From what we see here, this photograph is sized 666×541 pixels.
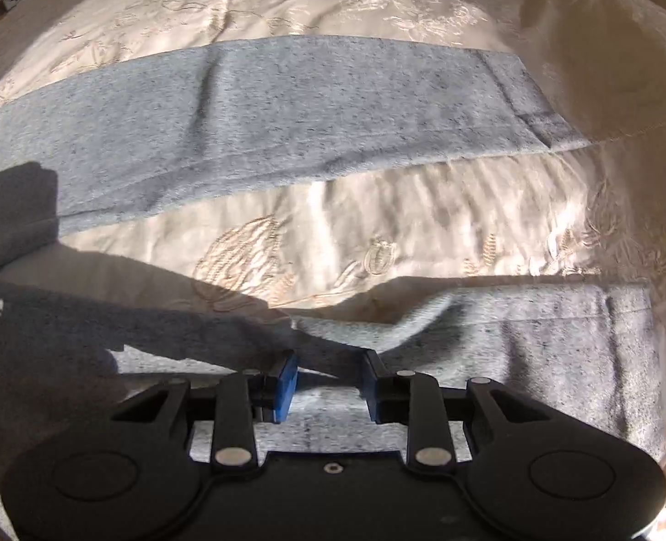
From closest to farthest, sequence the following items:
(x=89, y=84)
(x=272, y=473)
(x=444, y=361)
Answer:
(x=272, y=473) < (x=444, y=361) < (x=89, y=84)

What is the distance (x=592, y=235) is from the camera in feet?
0.67

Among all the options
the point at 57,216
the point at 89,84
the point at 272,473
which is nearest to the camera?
the point at 272,473

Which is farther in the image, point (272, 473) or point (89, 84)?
point (89, 84)

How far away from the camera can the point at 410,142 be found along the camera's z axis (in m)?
0.22

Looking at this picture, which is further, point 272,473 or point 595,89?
point 595,89

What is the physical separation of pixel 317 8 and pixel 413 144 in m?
0.22

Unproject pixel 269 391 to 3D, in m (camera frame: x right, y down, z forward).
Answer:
(-0.019, 0.035, 0.095)

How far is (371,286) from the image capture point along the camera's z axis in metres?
0.18

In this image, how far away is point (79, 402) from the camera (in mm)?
138

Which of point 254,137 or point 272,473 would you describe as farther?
point 254,137

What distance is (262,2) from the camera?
11.60 inches

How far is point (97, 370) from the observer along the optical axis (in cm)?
14.8

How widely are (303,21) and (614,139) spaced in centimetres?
33.2

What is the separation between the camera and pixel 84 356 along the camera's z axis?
150 millimetres

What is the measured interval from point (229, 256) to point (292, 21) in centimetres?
26.4

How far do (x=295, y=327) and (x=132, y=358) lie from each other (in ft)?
0.30

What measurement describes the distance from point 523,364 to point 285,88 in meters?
0.25

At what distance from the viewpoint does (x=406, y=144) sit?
0.22 m

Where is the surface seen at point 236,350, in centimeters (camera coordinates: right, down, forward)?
(-4.3, 3.6, 14.7)

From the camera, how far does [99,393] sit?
0.14 meters

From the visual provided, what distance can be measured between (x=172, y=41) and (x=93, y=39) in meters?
0.15

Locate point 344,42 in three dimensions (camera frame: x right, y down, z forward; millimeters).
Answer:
(10, -212, 268)
